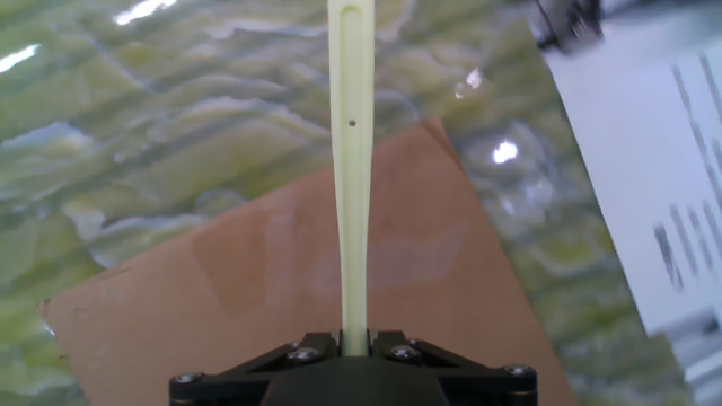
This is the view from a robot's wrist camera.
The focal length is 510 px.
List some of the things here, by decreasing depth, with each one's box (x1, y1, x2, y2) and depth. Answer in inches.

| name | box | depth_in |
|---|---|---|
| white printed paper | [563, 43, 722, 334] | 14.0 |
| brown cardboard sheet | [39, 122, 576, 406] | 13.2 |

